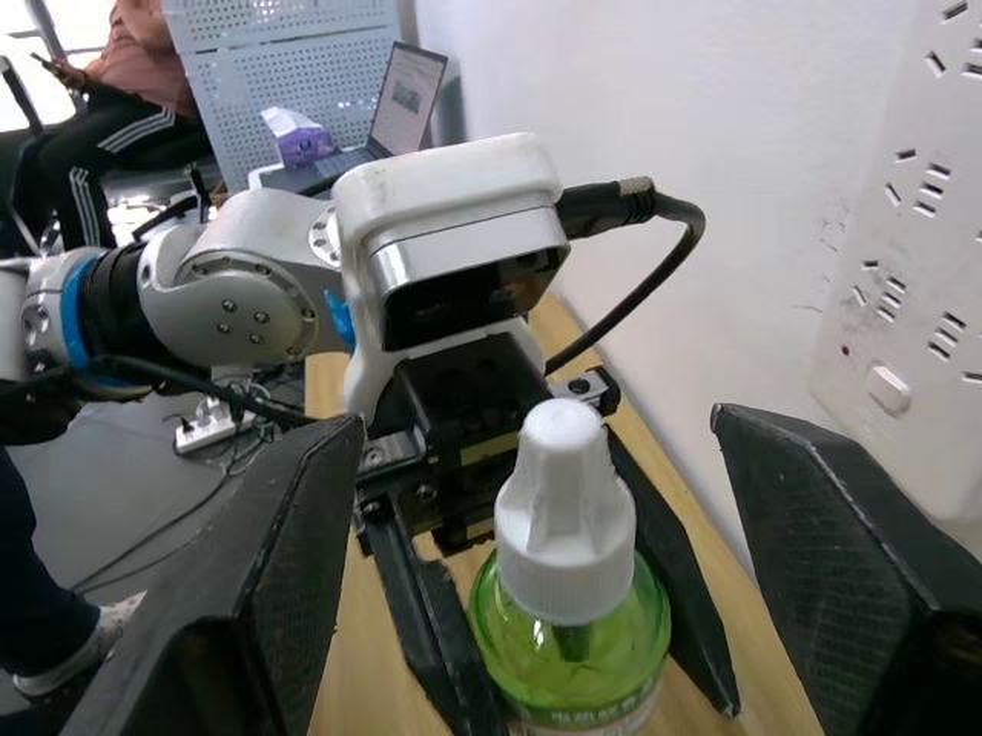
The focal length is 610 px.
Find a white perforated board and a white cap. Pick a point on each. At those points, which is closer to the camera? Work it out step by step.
White perforated board: at (898, 353), depth: about 23.0 cm
White cap: at (563, 506), depth: about 10.2 cm
Compare the depths: 10.2 < 23.0
Closer to the camera: white cap
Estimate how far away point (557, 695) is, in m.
0.116
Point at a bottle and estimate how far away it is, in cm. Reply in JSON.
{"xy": [568, 609], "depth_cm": 11.2}
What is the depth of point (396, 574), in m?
0.142
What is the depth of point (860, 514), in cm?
6.6
